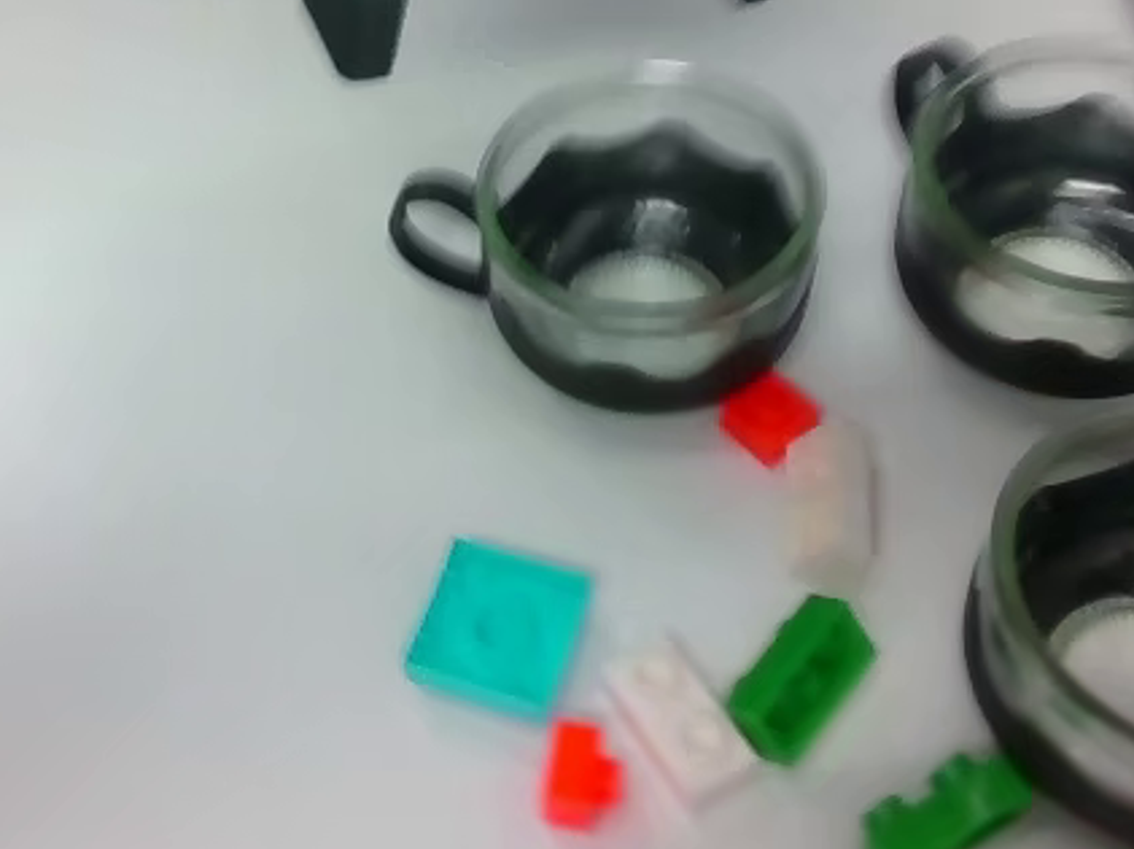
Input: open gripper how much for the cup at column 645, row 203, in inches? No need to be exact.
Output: 3
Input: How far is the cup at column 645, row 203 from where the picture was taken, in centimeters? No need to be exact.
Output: 41
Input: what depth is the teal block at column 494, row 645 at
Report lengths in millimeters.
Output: 345
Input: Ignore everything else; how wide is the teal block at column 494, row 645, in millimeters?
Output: 32
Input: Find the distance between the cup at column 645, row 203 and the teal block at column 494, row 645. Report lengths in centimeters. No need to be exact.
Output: 12
